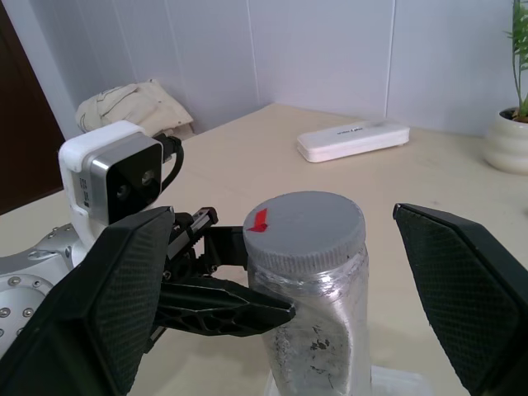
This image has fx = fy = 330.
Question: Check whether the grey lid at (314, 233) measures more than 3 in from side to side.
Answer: No

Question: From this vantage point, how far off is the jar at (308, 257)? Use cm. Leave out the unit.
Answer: 11.9

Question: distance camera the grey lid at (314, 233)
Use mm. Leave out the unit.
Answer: 128

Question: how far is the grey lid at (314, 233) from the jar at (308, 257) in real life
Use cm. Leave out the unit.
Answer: 1.3

